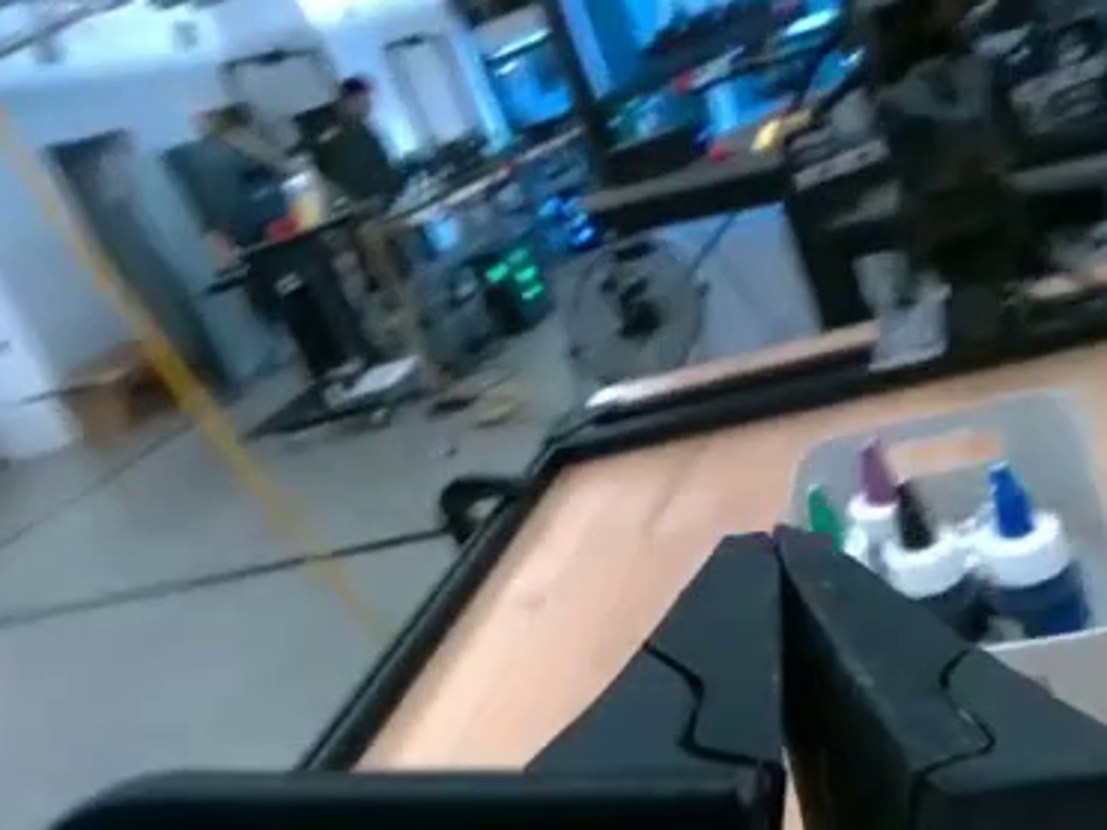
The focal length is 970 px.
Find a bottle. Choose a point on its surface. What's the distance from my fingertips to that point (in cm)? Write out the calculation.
Where the fingertips would meet: at (762, 556), depth: about 11.0 cm
Bottle: at (1027, 565), depth: about 33.1 cm
Forward = object depth - fingertip depth = 33.1 - 11.0 = 22.1 cm
Right of the fingertips: about 11.2 cm
Down from the fingertips: about 4.2 cm
Distance = sqrt(forward^2 + right^2 + down^2) = sqrt(22.1^2 + 11.2^2 + 4.2^2) = 25.1 cm
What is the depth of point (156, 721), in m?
2.548
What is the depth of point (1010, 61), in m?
0.533
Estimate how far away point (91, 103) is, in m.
5.231
